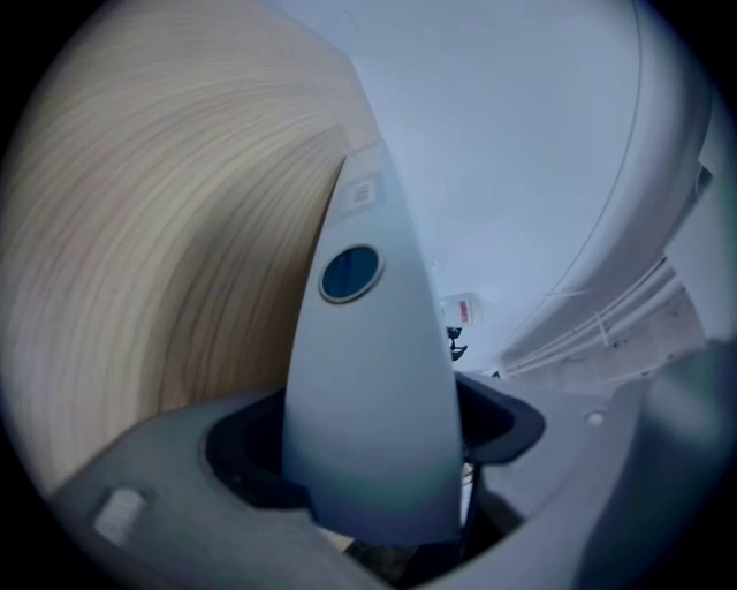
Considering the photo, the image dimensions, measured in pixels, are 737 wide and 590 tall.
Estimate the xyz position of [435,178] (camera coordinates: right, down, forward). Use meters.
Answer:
(0.283, -0.533, 0.691)

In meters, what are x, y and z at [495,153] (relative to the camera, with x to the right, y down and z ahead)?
(0.532, -0.614, 0.544)

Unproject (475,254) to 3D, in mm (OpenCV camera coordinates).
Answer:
(656, -257, 1027)

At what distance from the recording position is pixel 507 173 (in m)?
0.601

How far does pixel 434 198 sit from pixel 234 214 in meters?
0.904

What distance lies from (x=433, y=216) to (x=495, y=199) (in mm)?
342

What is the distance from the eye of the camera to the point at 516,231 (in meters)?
0.842

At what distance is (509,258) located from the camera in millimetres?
1021

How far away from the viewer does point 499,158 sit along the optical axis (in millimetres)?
557

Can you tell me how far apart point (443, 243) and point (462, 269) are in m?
0.280

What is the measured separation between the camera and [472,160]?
1.953ft

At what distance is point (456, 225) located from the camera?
880 millimetres

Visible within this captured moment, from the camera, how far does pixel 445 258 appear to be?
1.088 metres

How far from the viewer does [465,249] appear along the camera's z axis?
1.008 meters

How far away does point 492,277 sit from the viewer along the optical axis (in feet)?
3.873

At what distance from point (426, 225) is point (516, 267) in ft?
2.661
